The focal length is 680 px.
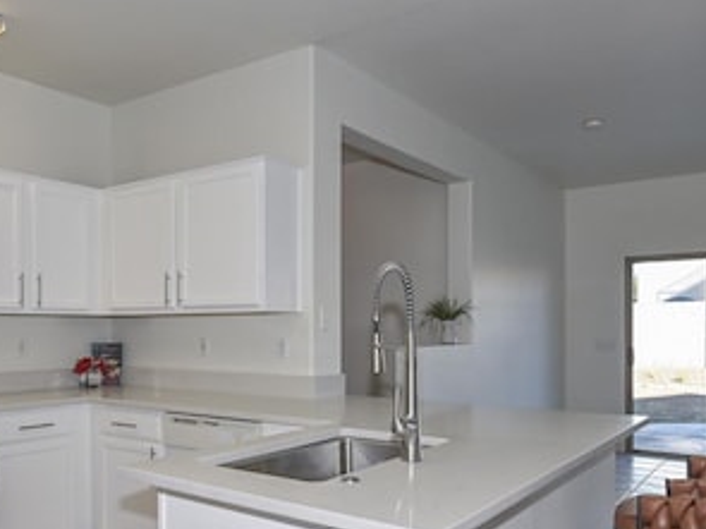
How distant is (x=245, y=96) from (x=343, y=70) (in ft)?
1.92

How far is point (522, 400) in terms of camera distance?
6.49 metres

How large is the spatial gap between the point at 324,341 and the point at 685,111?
3.24 meters

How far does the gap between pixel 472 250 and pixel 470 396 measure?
117 cm

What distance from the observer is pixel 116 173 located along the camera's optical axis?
15.1 ft

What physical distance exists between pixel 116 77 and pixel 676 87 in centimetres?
353

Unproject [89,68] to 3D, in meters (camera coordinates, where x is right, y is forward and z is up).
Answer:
(-1.56, 3.98, 1.13)

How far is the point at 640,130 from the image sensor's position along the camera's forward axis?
5681mm

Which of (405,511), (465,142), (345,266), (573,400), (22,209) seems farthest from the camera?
(573,400)

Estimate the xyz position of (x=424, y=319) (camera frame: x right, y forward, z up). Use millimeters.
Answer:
(562, 5625, -473)

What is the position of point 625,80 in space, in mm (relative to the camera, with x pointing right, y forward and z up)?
(1660, 4534, 1113)

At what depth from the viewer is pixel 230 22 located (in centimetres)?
348

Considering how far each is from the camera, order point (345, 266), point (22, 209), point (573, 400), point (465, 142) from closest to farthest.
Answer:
1. point (22, 209)
2. point (465, 142)
3. point (345, 266)
4. point (573, 400)

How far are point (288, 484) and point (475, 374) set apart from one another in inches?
163

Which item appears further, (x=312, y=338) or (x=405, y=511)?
(x=312, y=338)

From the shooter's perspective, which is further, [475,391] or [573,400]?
[573,400]

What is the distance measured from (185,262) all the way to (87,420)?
1027mm

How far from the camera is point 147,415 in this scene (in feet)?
11.0

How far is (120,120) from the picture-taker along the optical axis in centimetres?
463

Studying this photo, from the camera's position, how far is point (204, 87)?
166 inches

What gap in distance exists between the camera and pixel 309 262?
12.3 ft

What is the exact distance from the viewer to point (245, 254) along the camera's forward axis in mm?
3509

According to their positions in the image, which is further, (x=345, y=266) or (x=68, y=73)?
(x=345, y=266)
